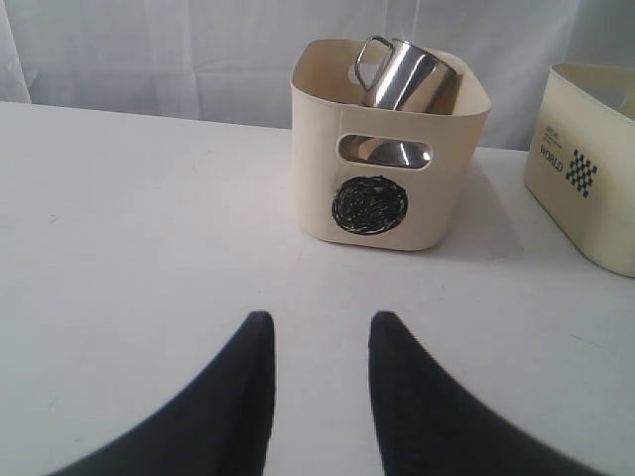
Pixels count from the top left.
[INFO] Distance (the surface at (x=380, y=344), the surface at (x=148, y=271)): 35.2 centimeters
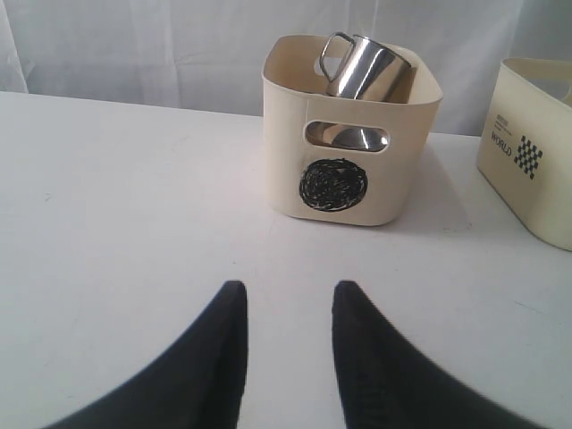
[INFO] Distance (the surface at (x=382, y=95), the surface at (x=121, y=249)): 35.1 centimeters
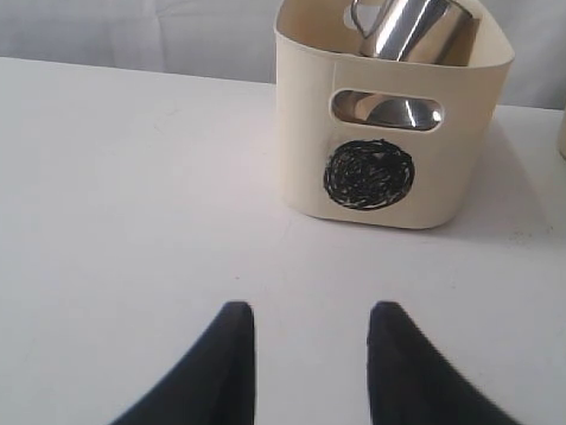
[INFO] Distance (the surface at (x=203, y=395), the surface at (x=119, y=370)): 27.2 centimeters
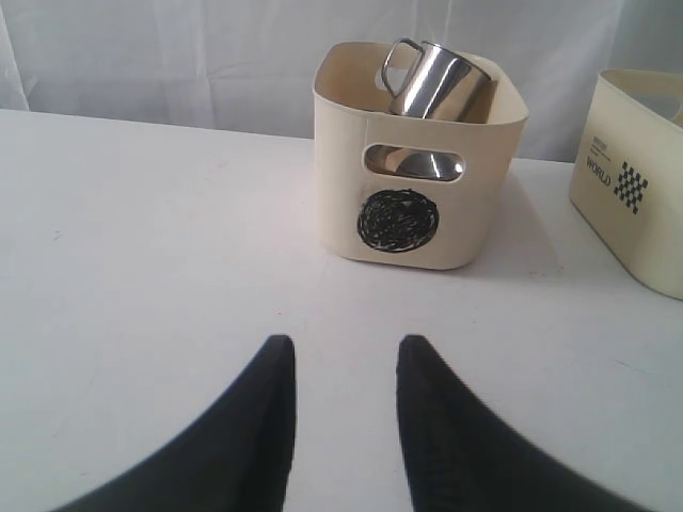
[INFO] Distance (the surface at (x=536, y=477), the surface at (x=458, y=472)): 0.9 centimeters
